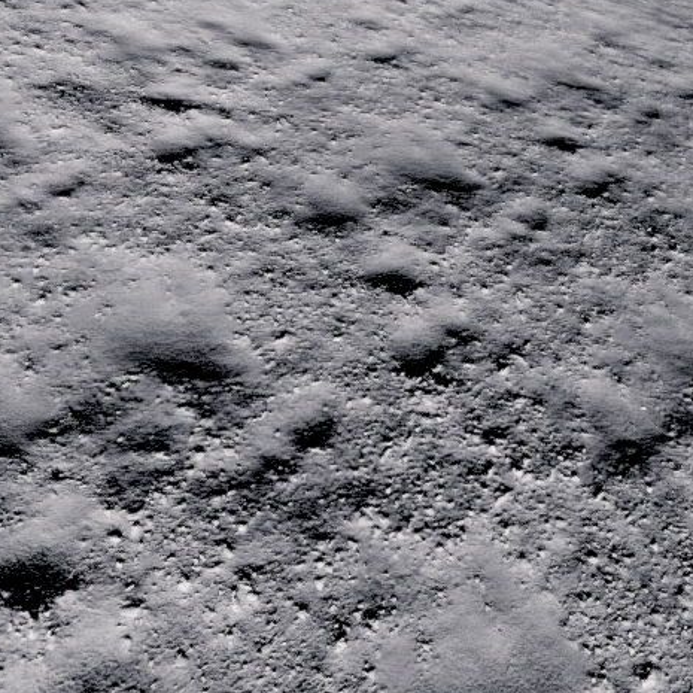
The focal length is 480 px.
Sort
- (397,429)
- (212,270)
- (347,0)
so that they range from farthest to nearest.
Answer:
(347,0)
(212,270)
(397,429)

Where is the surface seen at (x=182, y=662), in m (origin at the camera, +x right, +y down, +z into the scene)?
(-1.12, 2.17, 3.51)

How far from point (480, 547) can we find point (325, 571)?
131cm

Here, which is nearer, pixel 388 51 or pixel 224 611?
pixel 224 611

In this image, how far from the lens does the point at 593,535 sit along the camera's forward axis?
422 centimetres

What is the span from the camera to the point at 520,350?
5109 mm

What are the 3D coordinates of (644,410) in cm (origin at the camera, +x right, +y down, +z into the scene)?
(313, 65, 490)

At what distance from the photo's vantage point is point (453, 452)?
14.7 ft

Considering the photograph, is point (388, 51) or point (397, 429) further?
point (388, 51)

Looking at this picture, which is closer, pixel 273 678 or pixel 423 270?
pixel 273 678

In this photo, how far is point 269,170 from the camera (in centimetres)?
611

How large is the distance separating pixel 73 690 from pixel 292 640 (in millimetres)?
1434

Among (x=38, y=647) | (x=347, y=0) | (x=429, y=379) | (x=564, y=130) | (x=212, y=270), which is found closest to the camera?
(x=38, y=647)

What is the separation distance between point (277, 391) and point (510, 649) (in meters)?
2.80

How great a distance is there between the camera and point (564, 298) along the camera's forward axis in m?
5.55

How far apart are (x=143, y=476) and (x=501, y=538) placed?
3.05 meters

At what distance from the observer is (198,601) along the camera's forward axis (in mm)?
3697

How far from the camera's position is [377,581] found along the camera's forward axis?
12.7 feet

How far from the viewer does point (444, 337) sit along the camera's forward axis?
510 cm

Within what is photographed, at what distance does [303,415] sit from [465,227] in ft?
10.7

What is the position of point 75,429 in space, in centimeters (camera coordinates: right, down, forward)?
(-229, 69, 422)

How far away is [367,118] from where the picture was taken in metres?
6.91

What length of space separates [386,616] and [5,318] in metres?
4.34
